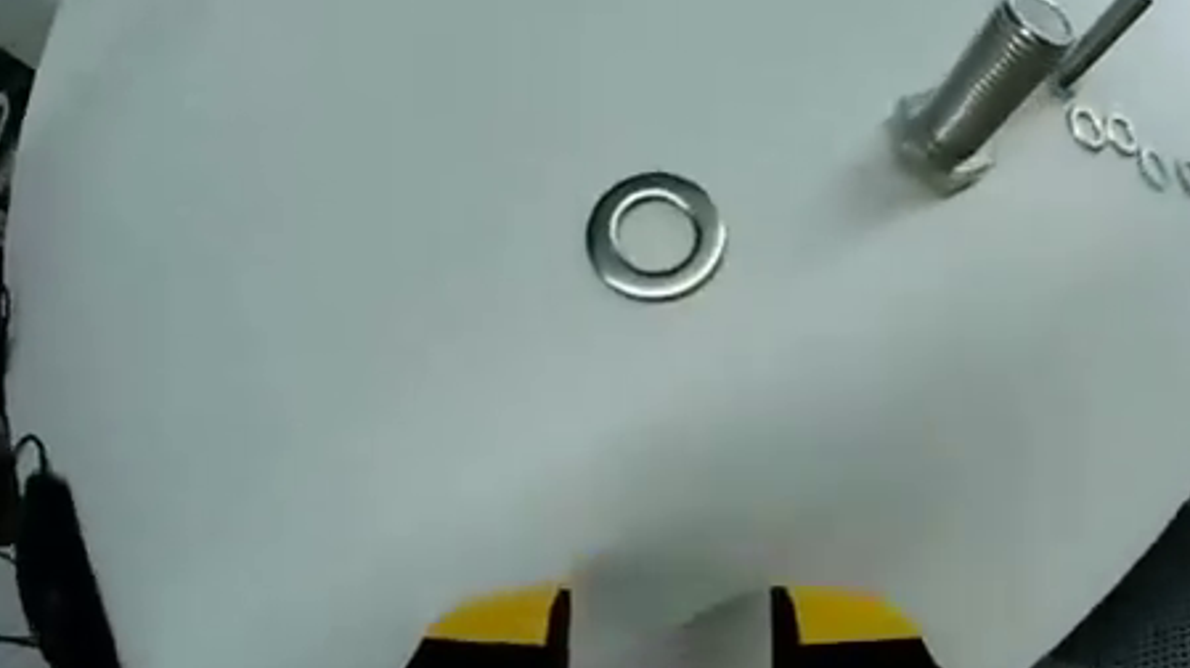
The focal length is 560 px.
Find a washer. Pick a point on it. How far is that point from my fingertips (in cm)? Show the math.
Where the fingertips would meet: at (651, 559), depth ≈ 12.4 cm
Washer: at (653, 186), depth ≈ 15.2 cm
Forward = object depth - fingertip depth = 15.2 - 12.4 = 2.8 cm
Right of the fingertips ≈ 0.0 cm
Down from the fingertips ≈ -9.4 cm
Total distance = √(forward² + right² + down²) = √(2.8² + 0.0² + (-9.4)²) = 9.8 cm
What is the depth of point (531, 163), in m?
0.155
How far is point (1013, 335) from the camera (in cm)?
14.3
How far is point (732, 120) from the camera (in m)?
0.156
